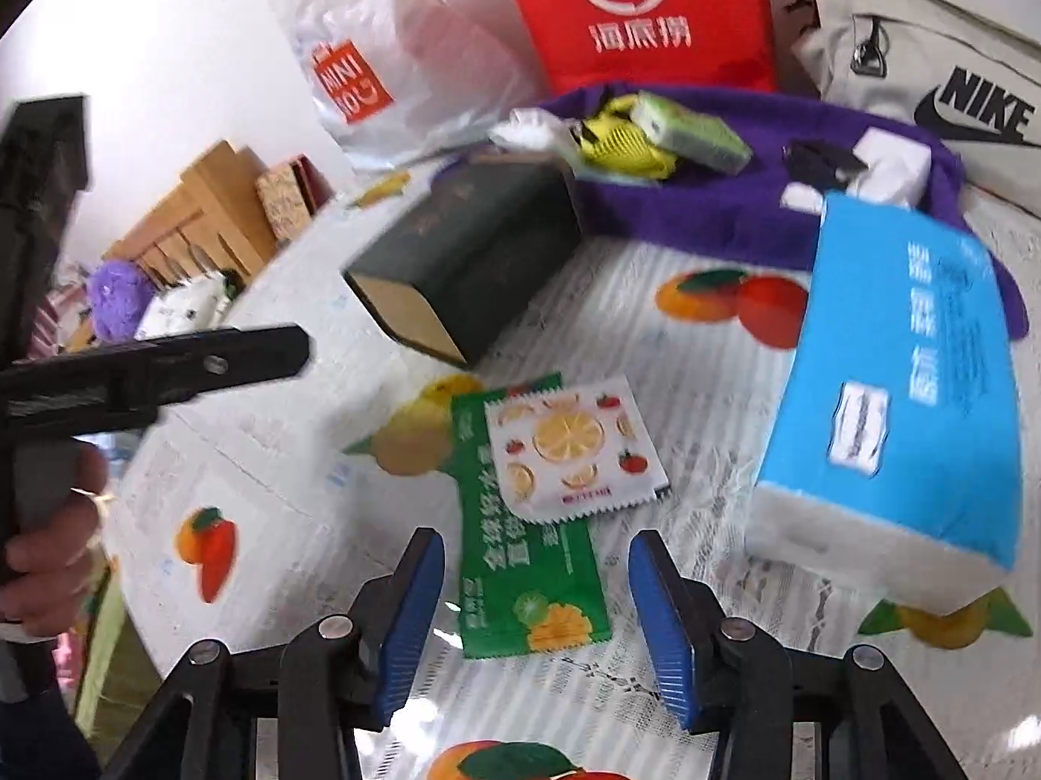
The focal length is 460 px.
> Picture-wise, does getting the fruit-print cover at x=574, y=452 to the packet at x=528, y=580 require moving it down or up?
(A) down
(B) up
A
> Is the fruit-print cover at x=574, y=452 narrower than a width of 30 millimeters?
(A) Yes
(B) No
B
